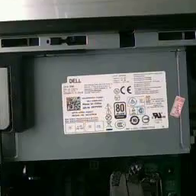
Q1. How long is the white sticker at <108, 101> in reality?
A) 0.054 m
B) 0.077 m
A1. B)

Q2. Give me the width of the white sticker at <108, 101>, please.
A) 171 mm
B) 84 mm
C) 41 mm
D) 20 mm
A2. C)

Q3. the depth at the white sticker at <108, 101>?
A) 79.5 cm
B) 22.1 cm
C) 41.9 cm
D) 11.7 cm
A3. B)

